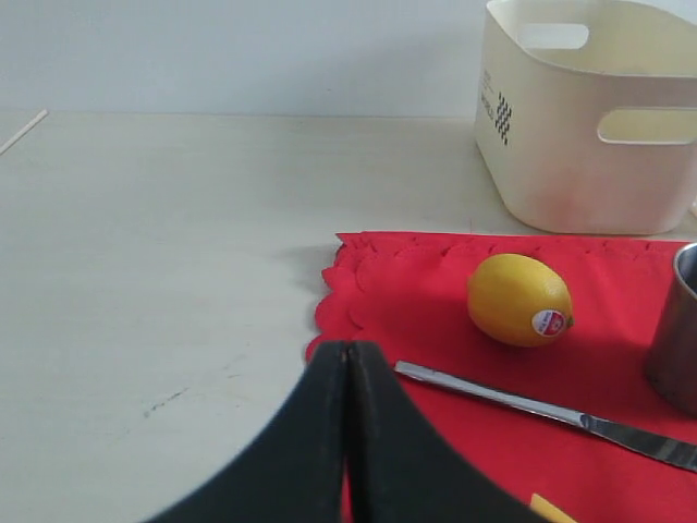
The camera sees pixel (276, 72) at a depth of 66.0 cm.
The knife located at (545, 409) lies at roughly 30.7 cm from the camera.
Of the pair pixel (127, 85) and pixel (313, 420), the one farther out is pixel (127, 85).
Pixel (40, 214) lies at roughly 49.7 cm from the camera.
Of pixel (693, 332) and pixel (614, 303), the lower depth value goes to pixel (693, 332).
